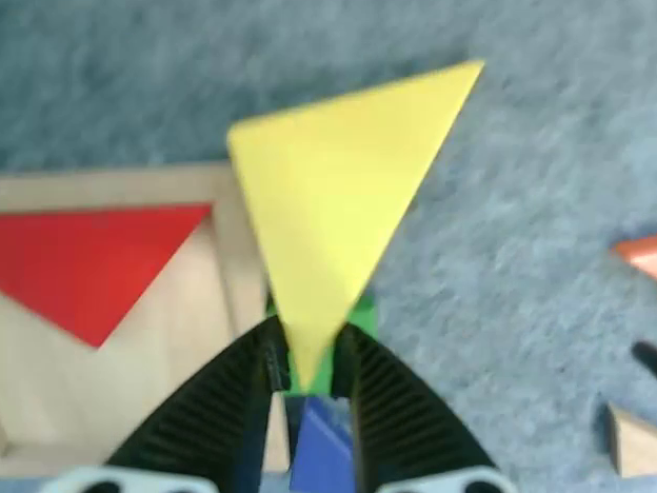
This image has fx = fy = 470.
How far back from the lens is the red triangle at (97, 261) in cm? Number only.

14.9

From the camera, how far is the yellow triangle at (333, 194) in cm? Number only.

12.2

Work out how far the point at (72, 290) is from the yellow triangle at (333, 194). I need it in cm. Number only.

9.3

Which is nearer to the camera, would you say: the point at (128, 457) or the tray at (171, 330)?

point at (128, 457)

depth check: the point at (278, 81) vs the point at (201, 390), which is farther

point at (278, 81)

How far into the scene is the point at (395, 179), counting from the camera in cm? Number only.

12.0

